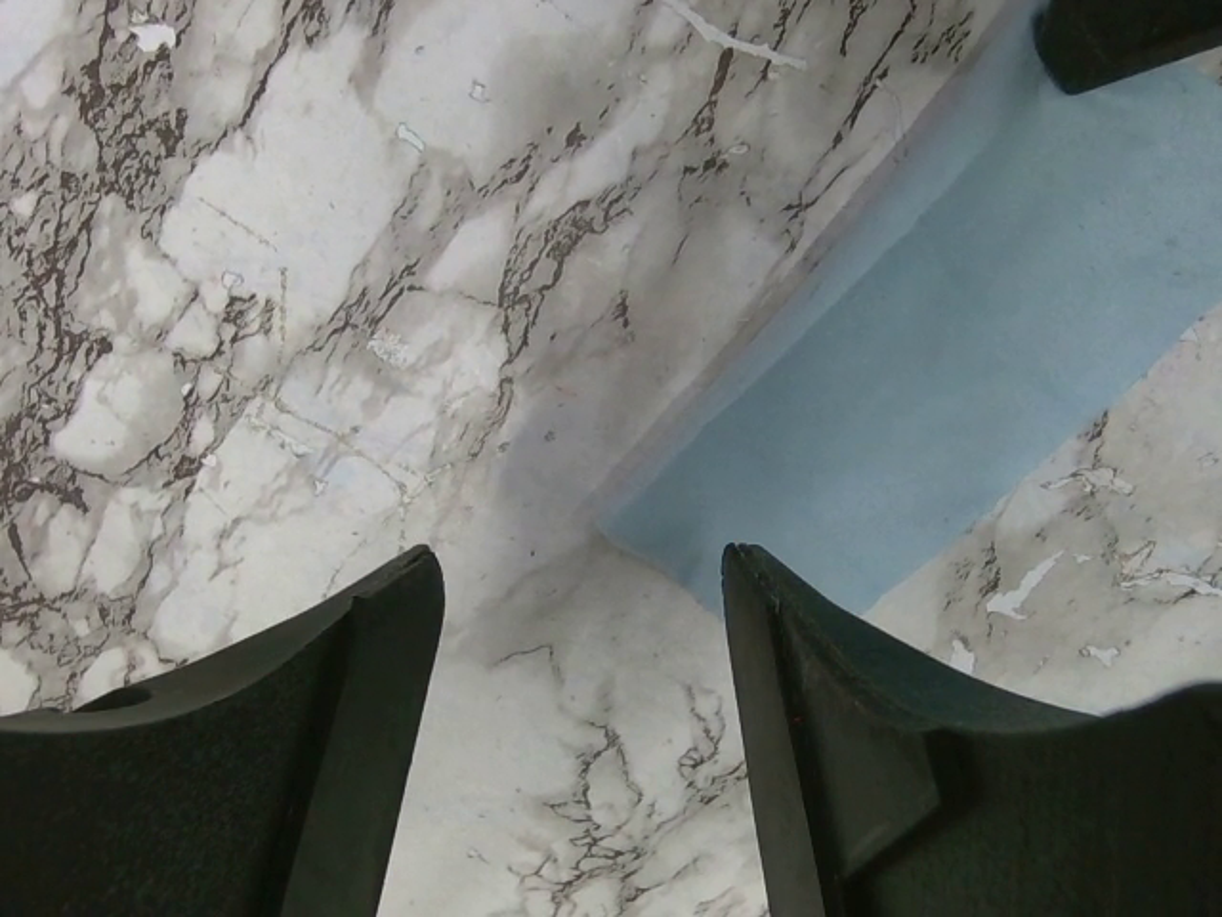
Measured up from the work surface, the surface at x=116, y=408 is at 0.000 meters.
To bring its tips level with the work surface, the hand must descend 0.027 meters.
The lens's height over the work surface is 0.165 meters.
